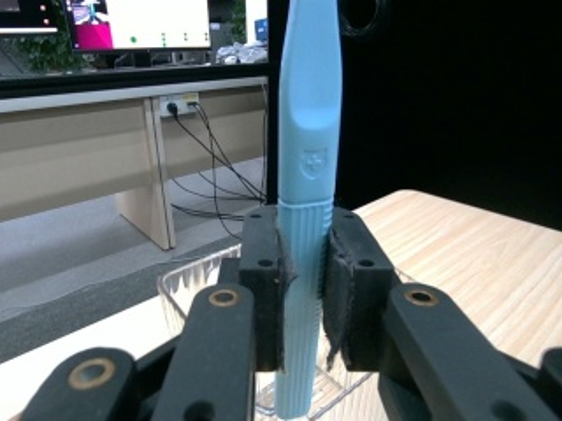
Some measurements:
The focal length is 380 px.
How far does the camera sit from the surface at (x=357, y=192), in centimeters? 137.9 centimeters
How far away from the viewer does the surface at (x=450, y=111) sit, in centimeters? 103.7 centimeters
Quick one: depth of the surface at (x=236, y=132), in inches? 69.0 inches
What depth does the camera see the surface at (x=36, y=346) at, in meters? 1.223 meters
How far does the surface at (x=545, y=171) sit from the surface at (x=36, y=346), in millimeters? 1555 millimeters
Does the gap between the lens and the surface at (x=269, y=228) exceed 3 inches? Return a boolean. True
